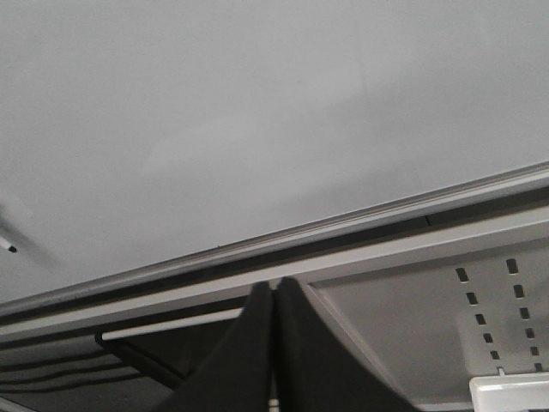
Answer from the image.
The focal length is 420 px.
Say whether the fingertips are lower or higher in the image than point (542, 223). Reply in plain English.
The fingertips are lower in the image.

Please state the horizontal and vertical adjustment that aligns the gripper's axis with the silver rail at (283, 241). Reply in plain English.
In the end effector's frame, pointing the fingers straight at the silver rail at (283, 241) calls for a shift of 0.007 m to the right and 0.087 m down.

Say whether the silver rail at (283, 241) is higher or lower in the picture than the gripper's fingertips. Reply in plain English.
In the picture, the silver rail at (283, 241) appears higher than the gripper's fingertips.

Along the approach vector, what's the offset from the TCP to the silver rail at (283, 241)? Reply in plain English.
For the fingertips to be even with the silver rail at (283, 241), the arm must advance 0.216 m.

